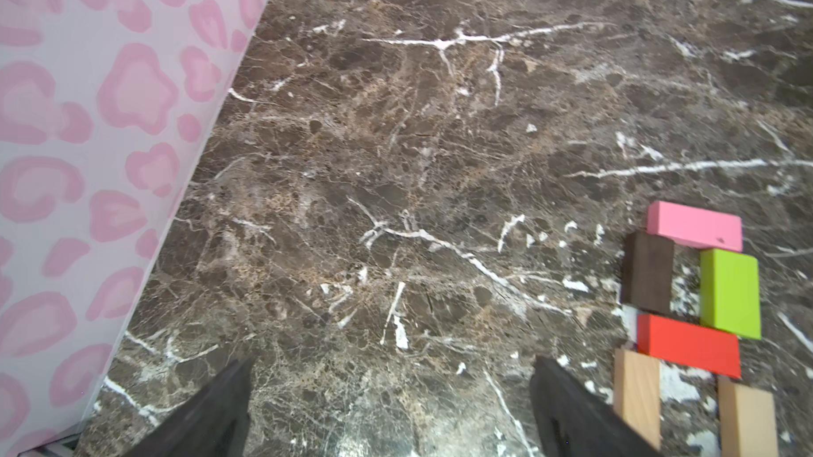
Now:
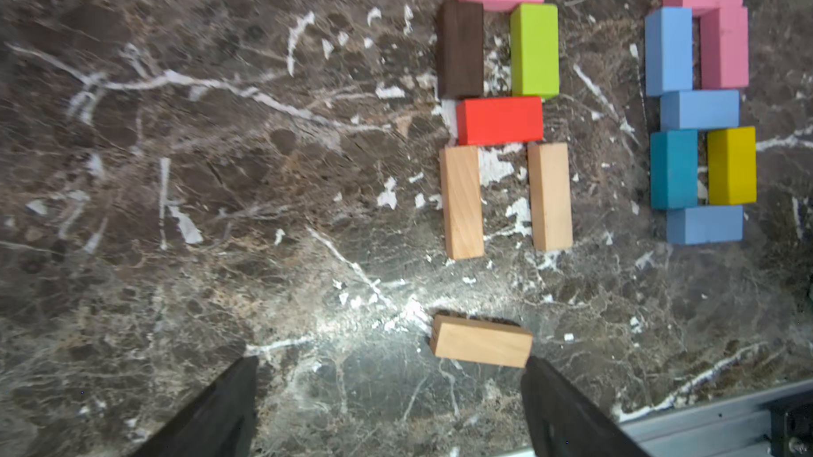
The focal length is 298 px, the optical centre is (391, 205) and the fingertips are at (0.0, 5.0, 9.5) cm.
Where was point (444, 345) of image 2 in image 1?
out of view
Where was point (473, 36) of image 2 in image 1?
[662, 263]
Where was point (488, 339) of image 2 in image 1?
out of view
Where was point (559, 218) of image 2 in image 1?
out of view
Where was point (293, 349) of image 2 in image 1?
out of view
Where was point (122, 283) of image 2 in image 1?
[349, 357]
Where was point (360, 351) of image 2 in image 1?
out of view
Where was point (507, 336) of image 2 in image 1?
out of view
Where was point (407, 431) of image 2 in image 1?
out of view
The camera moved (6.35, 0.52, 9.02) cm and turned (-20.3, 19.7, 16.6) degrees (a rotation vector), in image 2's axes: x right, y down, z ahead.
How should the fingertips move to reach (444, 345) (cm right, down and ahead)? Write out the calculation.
In image 1: out of view, so can't triangulate
Depth by eye ≈ 21.4 cm
Right of the camera ≈ 3.8 cm
Down from the camera ≈ 9.4 cm
Offset = (right, down, depth) - fingertips = (3.8, 9.4, 21.4) - (0.0, 5.0, 9.5) = (3.8, 4.4, 11.9) cm
Between the fingers? no
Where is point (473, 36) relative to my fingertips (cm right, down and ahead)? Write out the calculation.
In image 1: (662, 263)
Lens distortion: small, but non-square pixels can throw off triangulation
Depth by eye ≈ 20.8 cm
Right of the camera ≈ 5.8 cm
Down from the camera ≈ -11.1 cm
Offset = (right, down, depth) - fingertips = (5.8, -11.1, 20.8) - (0.0, 5.0, 9.5) = (5.8, -16.1, 11.3) cm
Between the fingers? no
